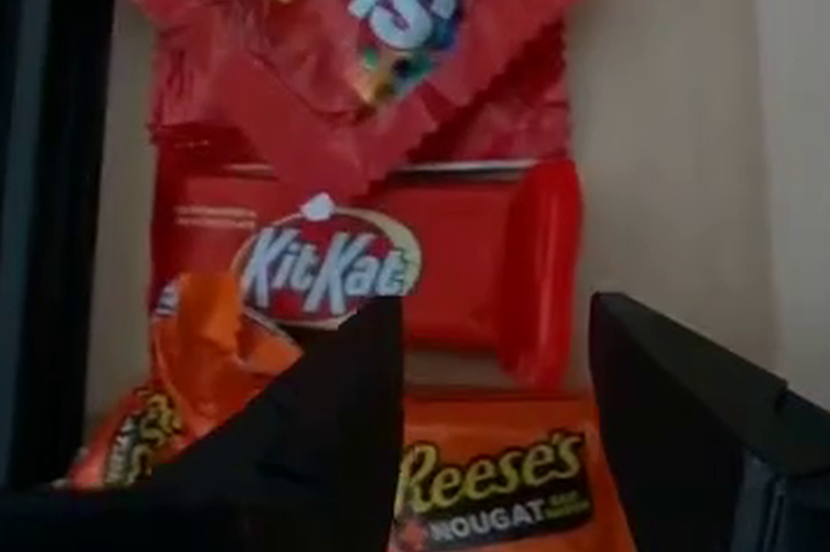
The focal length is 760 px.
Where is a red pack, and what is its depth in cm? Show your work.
Location: (462, 243)
Edges: (155, 261), (573, 274)
Size in the image = √((573 - 155)² + (274 - 261)²) = 418 px
Actual size ≈ 7.7 cm
Depth = focal length · actual size / size in the image = 760 · 7.7 / 418 = 14.0 cm
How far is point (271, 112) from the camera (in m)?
0.136
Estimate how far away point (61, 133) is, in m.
0.152
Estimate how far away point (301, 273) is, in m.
0.134
